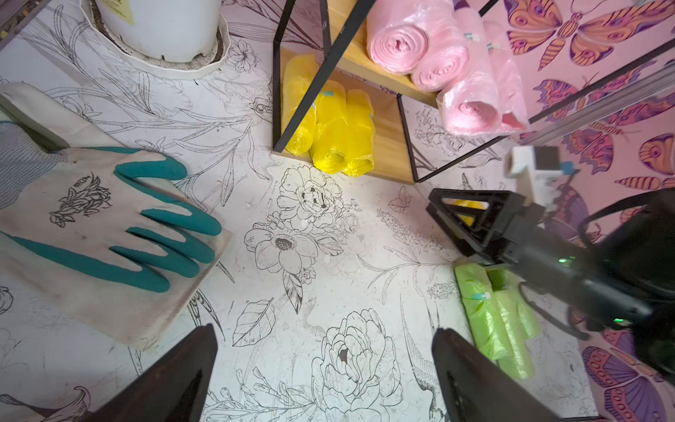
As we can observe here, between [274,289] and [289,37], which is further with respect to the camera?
[289,37]

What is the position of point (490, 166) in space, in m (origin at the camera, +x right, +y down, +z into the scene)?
(0.470, -0.107, 0.675)

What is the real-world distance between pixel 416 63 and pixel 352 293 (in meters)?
0.27

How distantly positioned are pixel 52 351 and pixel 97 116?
214 millimetres

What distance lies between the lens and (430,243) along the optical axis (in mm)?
448

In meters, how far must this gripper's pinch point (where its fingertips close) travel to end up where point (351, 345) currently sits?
0.25

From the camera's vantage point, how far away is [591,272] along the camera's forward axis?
227 mm

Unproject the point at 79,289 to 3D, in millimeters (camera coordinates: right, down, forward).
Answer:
(-213, 67, 204)

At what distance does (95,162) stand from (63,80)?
11.5cm

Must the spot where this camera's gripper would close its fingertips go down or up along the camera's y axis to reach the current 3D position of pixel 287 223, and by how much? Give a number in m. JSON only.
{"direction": "up", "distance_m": 0.029}

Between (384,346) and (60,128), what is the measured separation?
1.444ft

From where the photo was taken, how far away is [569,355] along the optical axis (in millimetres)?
558

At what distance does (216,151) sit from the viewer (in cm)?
30.8

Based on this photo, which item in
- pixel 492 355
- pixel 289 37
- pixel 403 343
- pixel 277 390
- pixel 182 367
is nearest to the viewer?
pixel 182 367

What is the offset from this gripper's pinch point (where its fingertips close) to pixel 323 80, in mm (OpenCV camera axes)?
(-3, -164, 132)

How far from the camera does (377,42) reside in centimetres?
21.0

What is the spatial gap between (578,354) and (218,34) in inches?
39.34

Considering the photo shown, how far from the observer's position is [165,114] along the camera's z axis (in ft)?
0.96

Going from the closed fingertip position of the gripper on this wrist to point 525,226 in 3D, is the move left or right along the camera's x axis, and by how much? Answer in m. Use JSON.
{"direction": "right", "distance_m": 0.199}

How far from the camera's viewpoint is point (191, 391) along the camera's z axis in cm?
8.1

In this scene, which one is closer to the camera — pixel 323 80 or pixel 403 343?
pixel 323 80

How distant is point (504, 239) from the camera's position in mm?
246

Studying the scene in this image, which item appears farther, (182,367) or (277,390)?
(277,390)

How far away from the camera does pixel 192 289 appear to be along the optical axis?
0.795 feet

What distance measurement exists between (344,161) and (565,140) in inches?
34.74

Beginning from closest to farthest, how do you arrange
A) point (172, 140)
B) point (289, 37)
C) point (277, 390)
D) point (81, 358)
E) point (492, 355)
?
point (81, 358) < point (277, 390) < point (172, 140) < point (492, 355) < point (289, 37)

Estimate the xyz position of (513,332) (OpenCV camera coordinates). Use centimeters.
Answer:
(32.9, 20.6, 41.5)
